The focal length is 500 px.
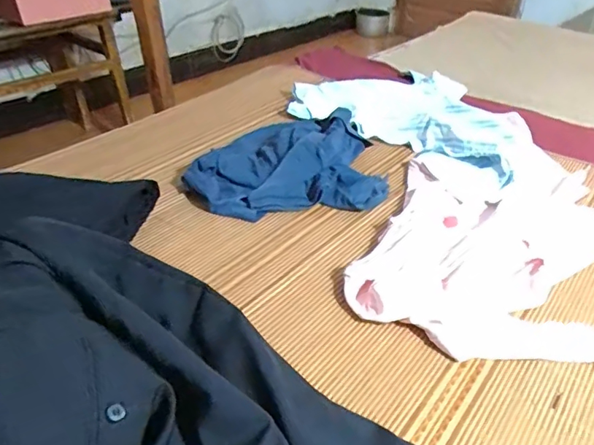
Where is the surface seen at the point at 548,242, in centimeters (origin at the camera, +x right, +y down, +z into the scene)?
(41.0, 3.2, 78.5)

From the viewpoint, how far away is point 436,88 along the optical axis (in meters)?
1.232

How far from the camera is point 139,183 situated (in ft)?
2.803

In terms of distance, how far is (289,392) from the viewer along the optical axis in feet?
1.528

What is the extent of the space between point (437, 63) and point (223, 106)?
2.613ft

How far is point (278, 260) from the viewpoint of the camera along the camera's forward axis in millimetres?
747

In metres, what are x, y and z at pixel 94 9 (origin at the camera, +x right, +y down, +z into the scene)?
(-0.551, -0.580, 1.549)

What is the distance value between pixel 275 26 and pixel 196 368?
2.446 metres

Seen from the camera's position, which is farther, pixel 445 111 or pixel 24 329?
pixel 445 111

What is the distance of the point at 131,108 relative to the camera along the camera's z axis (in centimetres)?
213.0

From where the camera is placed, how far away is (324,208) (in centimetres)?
86.7

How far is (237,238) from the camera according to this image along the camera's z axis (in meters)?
0.796

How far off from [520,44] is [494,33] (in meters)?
0.092

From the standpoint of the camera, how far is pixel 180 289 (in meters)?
0.519

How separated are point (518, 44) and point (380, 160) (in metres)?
0.933

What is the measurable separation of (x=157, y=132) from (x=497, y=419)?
0.829 m

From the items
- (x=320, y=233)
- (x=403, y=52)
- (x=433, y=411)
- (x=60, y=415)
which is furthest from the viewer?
(x=403, y=52)

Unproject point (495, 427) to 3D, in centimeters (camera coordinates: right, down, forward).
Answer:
(21.8, 22.4, 51.3)

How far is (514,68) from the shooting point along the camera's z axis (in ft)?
5.155

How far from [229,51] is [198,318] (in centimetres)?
219.7

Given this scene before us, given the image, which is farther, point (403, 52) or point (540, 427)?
point (403, 52)

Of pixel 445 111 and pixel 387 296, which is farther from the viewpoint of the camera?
pixel 445 111

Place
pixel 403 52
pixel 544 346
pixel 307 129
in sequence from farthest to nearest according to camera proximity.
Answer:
pixel 403 52 → pixel 307 129 → pixel 544 346
